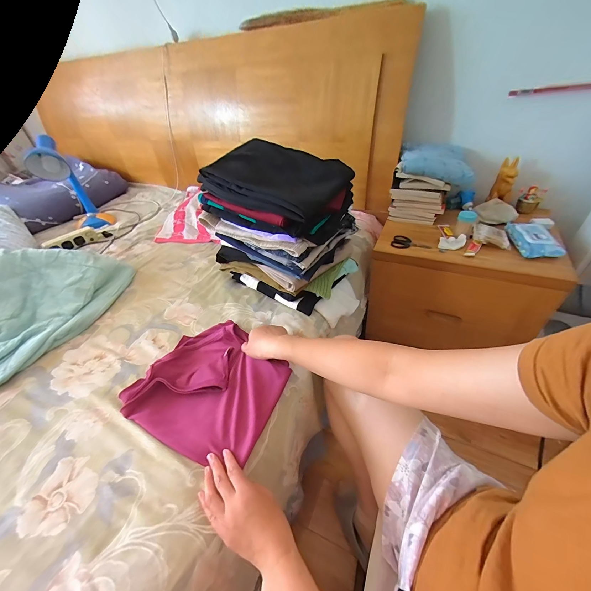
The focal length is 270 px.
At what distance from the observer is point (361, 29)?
67.2cm

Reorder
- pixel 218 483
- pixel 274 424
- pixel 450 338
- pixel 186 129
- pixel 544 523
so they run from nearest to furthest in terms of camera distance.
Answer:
pixel 544 523 < pixel 218 483 < pixel 274 424 < pixel 450 338 < pixel 186 129

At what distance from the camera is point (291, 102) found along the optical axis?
916mm

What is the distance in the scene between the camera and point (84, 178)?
52.99 inches

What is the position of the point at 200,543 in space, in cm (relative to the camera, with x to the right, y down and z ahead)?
(-13.5, 35.1, 38.7)

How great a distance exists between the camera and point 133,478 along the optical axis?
44.4 cm

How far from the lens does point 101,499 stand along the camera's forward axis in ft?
1.392

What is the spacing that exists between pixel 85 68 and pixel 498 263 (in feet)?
6.147

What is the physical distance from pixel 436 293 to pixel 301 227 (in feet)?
1.744

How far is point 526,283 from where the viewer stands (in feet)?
2.281

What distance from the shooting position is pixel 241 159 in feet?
2.125

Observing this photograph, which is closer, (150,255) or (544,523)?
(544,523)

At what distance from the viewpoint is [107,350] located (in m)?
0.656

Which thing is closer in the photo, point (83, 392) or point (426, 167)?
point (83, 392)

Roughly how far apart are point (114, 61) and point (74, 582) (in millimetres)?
1663

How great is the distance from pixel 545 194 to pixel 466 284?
435 mm

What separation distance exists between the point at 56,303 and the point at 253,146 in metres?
0.663

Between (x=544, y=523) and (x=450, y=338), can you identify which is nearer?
(x=544, y=523)

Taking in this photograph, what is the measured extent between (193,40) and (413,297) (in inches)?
46.51

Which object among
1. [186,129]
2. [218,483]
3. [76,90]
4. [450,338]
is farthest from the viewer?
[76,90]

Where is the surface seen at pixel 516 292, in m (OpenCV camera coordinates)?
(0.584, -0.007, 0.724)

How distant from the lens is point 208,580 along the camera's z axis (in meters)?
0.386

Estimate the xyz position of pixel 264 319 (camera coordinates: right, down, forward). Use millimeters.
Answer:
(-79, 62, 690)
